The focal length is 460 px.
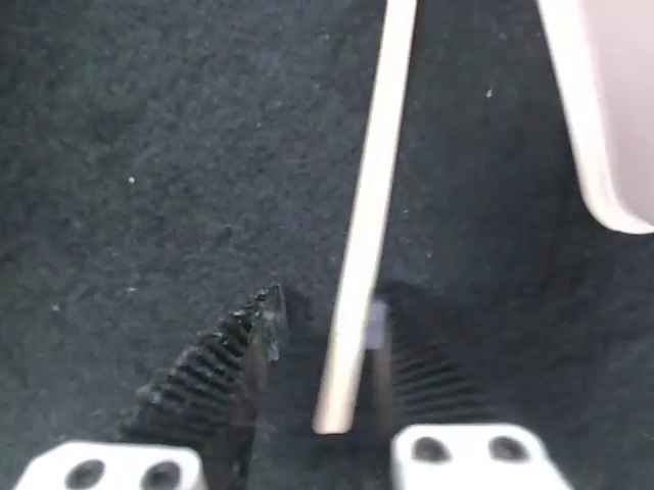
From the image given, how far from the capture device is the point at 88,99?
0.100 metres

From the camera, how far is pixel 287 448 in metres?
0.132

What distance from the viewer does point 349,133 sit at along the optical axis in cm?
10.8

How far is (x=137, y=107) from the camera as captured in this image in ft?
0.334

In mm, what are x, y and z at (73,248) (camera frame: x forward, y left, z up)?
(109, 58, -2)

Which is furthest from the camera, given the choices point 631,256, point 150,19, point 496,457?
point 631,256

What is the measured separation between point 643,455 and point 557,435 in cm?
3.4

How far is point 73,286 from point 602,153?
13.2cm

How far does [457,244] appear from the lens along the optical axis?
11.9 cm

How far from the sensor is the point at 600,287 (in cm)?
12.8

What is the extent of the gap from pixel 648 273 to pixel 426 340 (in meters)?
0.071

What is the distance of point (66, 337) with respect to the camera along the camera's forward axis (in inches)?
4.56

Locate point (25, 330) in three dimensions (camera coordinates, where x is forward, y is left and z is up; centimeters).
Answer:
(11.4, 7.3, -2.2)

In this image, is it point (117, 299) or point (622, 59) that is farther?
point (117, 299)

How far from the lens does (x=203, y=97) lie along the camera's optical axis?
103mm

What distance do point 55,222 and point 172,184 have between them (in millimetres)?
28

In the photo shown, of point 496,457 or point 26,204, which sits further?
point 26,204

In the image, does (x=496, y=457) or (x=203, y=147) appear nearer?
(x=496, y=457)

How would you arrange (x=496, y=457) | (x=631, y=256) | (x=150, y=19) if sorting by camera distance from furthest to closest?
(x=631, y=256) > (x=150, y=19) > (x=496, y=457)

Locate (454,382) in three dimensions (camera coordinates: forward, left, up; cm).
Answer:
(9.4, -2.7, -2.9)

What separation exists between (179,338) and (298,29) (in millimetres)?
80

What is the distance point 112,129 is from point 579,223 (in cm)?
11.7

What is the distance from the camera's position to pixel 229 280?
0.379ft
